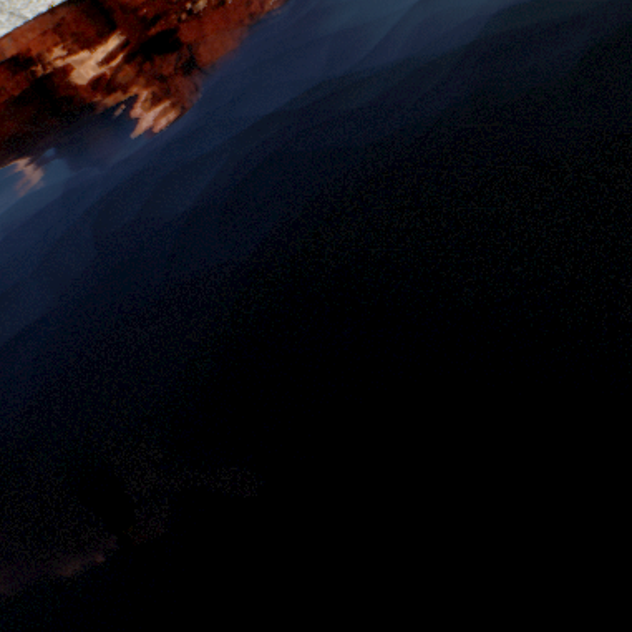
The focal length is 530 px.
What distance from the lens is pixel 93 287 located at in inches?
461

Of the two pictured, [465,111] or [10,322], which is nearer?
[465,111]

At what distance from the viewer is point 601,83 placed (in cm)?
868

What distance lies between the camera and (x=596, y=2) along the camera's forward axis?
10.1 metres

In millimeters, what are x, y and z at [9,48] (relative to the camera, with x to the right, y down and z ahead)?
(-16827, -15076, 30371)

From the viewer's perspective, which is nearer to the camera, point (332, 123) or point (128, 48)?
point (332, 123)

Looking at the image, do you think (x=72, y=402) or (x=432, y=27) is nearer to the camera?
(x=72, y=402)

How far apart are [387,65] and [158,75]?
9.47 metres

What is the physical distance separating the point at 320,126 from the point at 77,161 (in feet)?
27.6

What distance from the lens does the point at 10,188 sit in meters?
17.1

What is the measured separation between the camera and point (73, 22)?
28.5 meters

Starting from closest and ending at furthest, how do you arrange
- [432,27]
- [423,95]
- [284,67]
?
[423,95]
[432,27]
[284,67]

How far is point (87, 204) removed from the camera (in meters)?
14.3

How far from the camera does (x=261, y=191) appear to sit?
11.3 metres

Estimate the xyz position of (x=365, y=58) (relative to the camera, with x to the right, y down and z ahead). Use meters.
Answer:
(1.32, -6.65, 12.94)

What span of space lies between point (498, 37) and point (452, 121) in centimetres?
297

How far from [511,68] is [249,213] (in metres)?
6.18

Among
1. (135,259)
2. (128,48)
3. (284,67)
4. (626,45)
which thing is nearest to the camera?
(626,45)

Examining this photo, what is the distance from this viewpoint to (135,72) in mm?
19369

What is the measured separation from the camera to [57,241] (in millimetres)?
13678

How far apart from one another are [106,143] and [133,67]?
5390 mm

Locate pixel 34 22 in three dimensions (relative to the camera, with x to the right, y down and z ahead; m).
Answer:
(-16.72, -17.87, 32.48)

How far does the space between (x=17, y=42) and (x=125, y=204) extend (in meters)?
24.6
